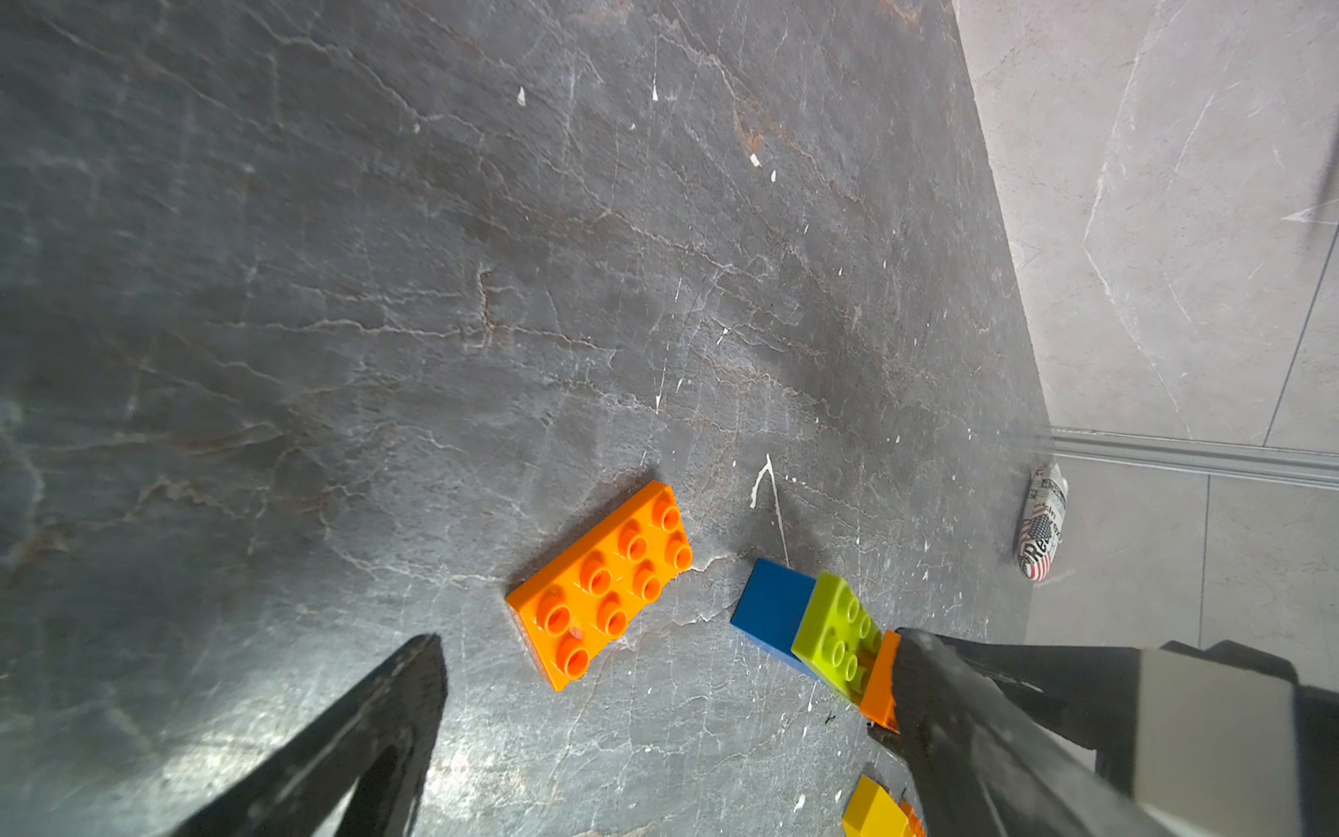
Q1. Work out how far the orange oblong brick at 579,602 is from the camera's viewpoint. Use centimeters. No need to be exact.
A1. About 15 cm.

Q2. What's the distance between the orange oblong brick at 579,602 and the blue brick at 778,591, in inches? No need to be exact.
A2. About 4 in.

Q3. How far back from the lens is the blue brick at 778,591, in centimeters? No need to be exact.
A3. About 21 cm.

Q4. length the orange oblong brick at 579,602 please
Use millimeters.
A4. About 62 mm.

